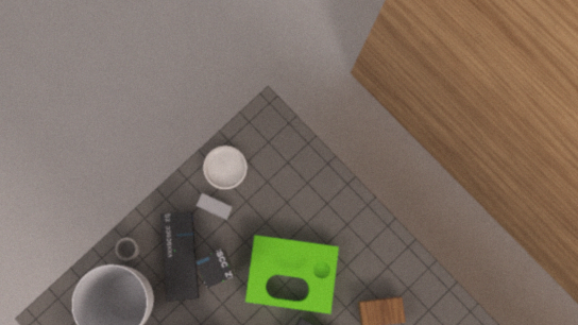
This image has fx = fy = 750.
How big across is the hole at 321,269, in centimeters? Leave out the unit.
2.5
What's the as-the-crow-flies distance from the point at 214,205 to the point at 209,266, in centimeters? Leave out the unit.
14.1
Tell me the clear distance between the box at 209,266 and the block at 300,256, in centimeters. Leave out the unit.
2.0
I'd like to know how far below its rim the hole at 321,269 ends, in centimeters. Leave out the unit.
0.8
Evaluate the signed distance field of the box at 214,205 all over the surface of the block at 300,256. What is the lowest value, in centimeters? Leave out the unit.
4.9
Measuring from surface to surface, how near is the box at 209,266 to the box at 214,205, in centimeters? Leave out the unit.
4.4
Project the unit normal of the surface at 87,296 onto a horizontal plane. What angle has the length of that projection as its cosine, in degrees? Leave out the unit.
5
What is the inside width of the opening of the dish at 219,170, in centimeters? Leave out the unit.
6.2
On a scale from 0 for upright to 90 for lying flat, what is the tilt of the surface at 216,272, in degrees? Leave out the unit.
90
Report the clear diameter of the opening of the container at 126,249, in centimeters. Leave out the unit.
2.7
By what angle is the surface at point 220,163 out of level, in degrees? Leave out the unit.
0
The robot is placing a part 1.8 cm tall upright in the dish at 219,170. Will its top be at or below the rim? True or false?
False
